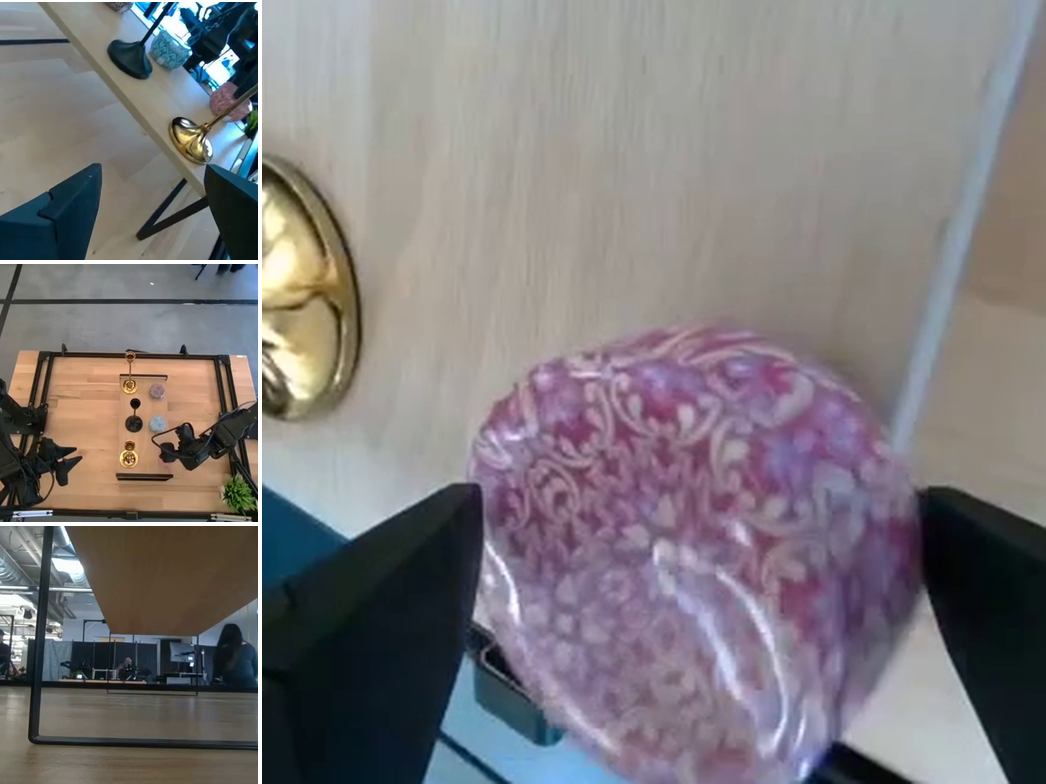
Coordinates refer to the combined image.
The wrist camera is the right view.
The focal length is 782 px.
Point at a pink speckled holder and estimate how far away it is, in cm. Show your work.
Pixel: (700, 588)
Edge pixels: (494, 409), (876, 681)
Span in the image = √((876 - 494)² + (681 - 409)²) = 469 px
Physical span ≈ 6.2 cm
Distance from the camera = focal length × physical span / span in the image = 782 × 6.2 / 469 = 10.3 cm
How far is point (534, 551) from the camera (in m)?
0.107
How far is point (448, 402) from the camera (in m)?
0.171
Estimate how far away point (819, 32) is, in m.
0.108
